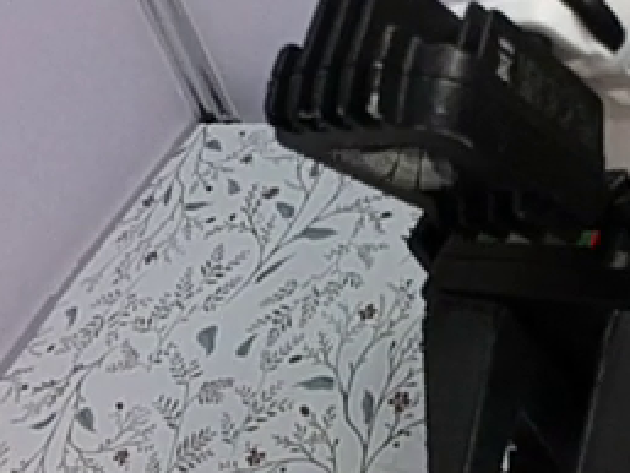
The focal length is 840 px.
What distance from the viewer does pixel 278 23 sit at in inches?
33.51

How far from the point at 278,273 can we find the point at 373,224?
0.290ft

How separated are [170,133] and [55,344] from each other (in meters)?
0.298

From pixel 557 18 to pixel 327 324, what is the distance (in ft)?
1.700

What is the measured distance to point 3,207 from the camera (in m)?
0.756

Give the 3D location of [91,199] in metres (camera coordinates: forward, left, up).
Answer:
(0.846, 0.231, 0.038)

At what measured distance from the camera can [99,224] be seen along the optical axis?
0.845 meters

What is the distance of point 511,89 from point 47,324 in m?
0.708

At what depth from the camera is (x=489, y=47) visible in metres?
0.108

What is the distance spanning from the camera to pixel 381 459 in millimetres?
518

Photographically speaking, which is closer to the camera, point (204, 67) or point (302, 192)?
point (302, 192)

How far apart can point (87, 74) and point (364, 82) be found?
774 millimetres

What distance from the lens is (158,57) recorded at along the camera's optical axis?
0.911m

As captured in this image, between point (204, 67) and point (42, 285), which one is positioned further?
point (204, 67)

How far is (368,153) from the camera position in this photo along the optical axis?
0.408 feet

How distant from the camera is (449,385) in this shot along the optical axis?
0.556 ft

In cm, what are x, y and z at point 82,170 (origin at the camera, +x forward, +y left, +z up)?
(83.4, 23.8, 6.7)

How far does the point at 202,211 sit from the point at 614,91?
0.679 meters

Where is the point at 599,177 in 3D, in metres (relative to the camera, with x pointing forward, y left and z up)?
(0.129, -0.046, 0.010)

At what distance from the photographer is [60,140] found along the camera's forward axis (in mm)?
809
